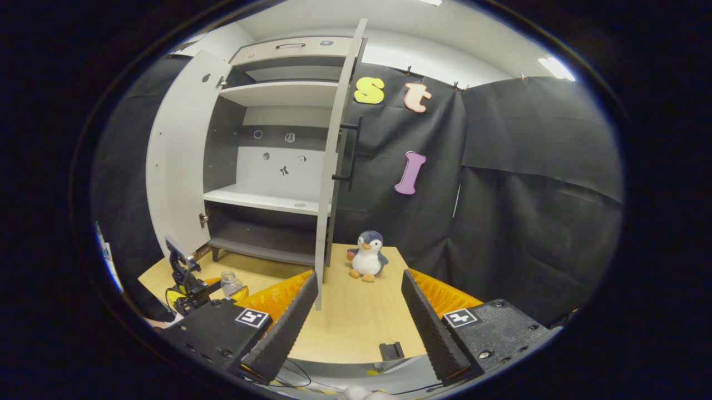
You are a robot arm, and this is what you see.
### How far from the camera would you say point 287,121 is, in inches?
Its depth is about 26.1 inches.

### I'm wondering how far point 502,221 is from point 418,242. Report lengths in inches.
My estimate is 23.6 inches.

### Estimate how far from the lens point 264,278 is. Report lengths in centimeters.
Estimated at 64.1 centimeters.

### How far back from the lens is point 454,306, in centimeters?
That's 7.9 centimeters.

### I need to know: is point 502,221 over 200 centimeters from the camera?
nope

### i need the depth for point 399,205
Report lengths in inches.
The camera is 42.7 inches from point 399,205.

